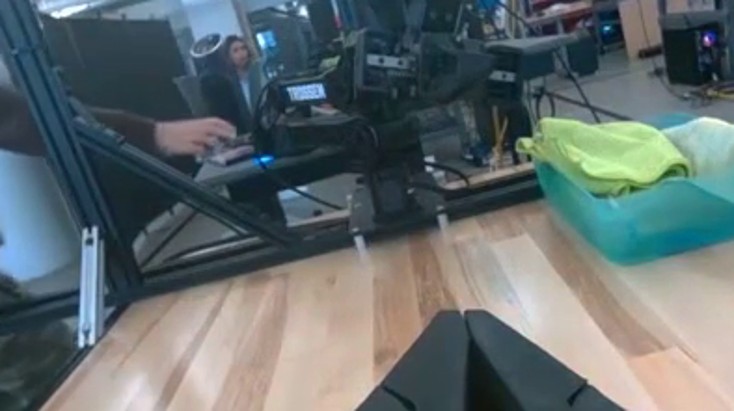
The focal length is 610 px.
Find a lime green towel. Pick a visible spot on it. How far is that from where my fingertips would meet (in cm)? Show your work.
Where the fingertips would meet: pixel (461, 333), depth ≈ 10.9 cm
Lime green towel: pixel (617, 157), depth ≈ 62.9 cm
Ahead = object depth − fingertip depth = 62.9 − 10.9 = 52.0 cm
Right of the fingertips ≈ 21.2 cm
Down from the fingertips ≈ -9.4 cm
Total distance = √(ahead² + right² + down²) = √(52.0² + 21.2² + (-9.4)²) = 56.9 cm
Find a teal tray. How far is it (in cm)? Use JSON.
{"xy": [680, 216], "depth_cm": 51.8}
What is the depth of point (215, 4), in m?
4.233
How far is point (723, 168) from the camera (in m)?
0.549
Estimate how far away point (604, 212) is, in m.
0.527
